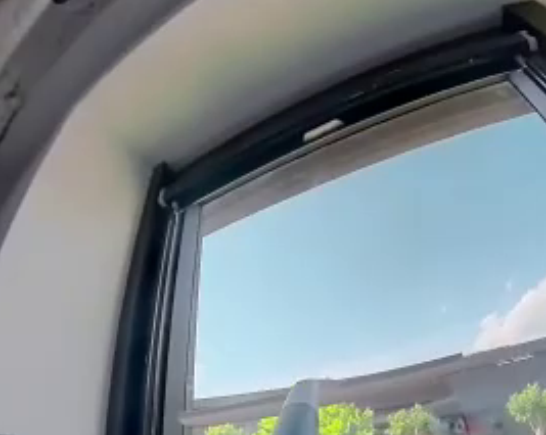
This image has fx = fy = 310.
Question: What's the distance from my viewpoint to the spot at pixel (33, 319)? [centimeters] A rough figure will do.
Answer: 42 cm

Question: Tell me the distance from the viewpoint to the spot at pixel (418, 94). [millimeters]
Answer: 535 mm

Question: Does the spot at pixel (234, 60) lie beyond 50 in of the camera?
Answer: no

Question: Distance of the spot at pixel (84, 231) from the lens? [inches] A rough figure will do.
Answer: 23 in

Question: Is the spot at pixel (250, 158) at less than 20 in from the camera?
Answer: no

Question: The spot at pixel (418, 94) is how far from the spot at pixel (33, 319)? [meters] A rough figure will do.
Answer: 0.75 m

